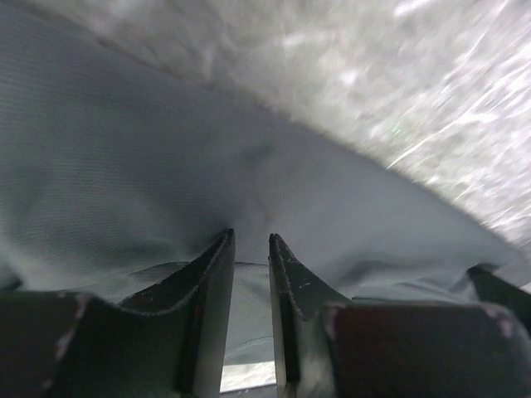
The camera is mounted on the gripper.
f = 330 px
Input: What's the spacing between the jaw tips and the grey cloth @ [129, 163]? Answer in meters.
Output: The separation between the fingertips and the grey cloth @ [129, 163] measures 0.062 m.
